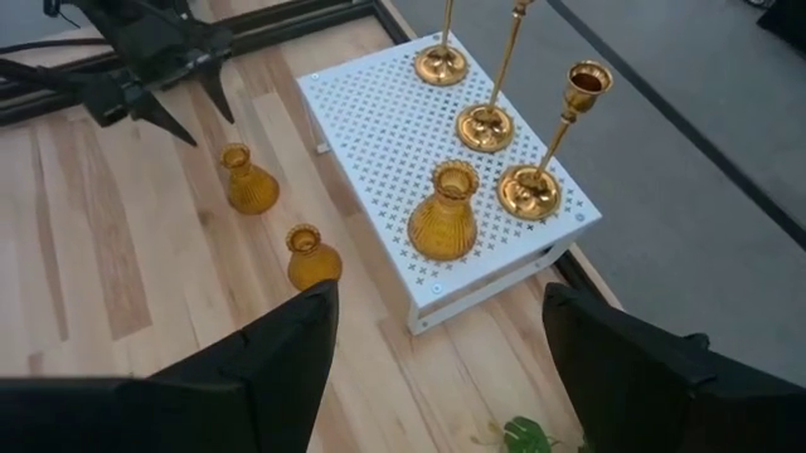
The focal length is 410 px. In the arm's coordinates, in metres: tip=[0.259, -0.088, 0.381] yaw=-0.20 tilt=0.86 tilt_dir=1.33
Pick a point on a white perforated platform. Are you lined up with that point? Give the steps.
White perforated platform: pixel (384, 115)
Spot straight below the gripper: (397, 414)
Offset right in the image ≈ -0.022 m
Offset up in the image ≈ 0.308 m
Image right, in the arm's axes = (cos(yaw), sin(yaw)) = (cos(-0.20), sin(-0.20)) = (0.980, -0.199)
Image up, in the arm's axes = (-sin(yaw), cos(yaw)) = (0.199, 0.980)
Move = offset right · image right + offset up · image up = -0.022 · (0.980, -0.199) + 0.308 · (0.199, 0.980) = (0.040, 0.306) m
New position = tip + move = (0.259, -0.088) + (0.040, 0.306) = (0.299, 0.218) m
Distance to move = √(0.040² + 0.306²) = 0.309 m
Lined up (within 0.02 m)? 0.309 ≥ 0.02, so no
